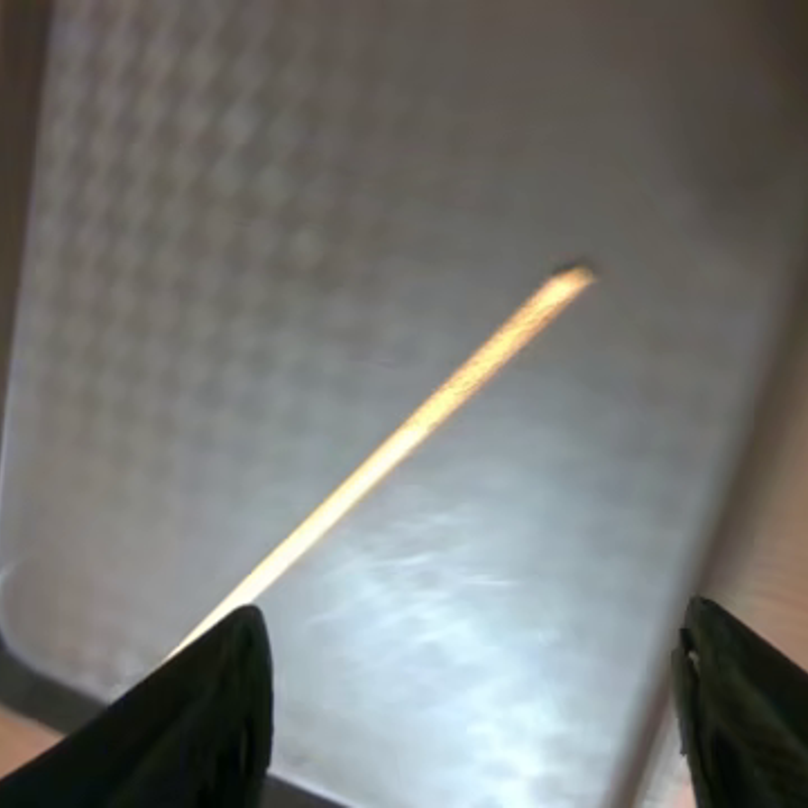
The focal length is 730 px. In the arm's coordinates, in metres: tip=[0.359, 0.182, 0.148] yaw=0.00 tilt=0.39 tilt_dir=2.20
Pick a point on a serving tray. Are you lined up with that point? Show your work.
Serving tray: at (420, 182)
Going straight down, the gripper lands at: (573, 454)
Offset right in the picture: about -0.052 m
Offset up in the picture: about 0.090 m
Picture right, in the arm's axes = (cos(yaw), sin(yaw)) = (cos(0.00), sin(0.00)) = (1.000, 0.000)
Picture up, in the arm's axes = (-sin(yaw), cos(yaw)) = (0.000, 1.000)
Move = offset right * picture right + offset up * picture up = -0.052 * (1.000, 0.000) + 0.090 * (0.000, 1.000) = (-0.052, 0.090) m
Target = tip + move = (0.359, 0.182) + (-0.052, 0.090) = (0.307, 0.272) m
Distance to move = sqrt((-0.052)^2 + 0.090^2) = 0.104 m
Lined up (within 0.02 m)? 0.104 >= 0.02, so no
